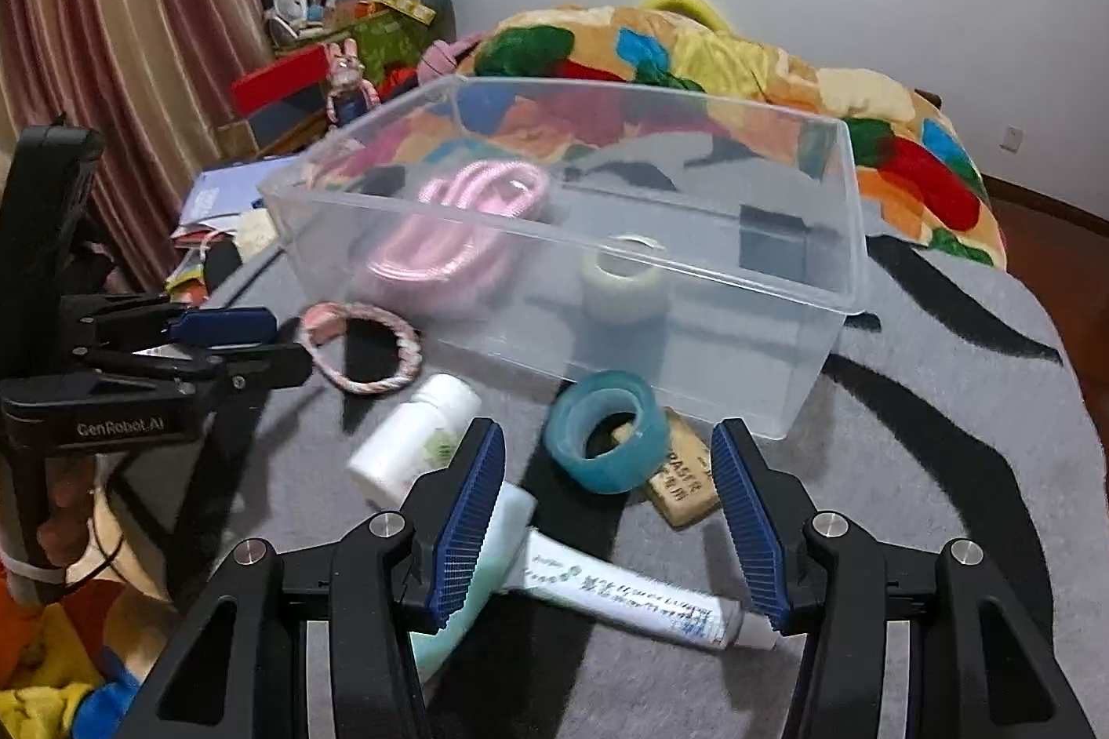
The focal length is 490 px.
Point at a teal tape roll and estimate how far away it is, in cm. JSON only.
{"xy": [602, 394], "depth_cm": 16.5}
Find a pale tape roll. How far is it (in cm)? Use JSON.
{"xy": [623, 292], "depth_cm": 14.7}
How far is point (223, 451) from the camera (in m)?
0.163
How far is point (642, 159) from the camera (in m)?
0.281
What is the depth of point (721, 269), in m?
0.129
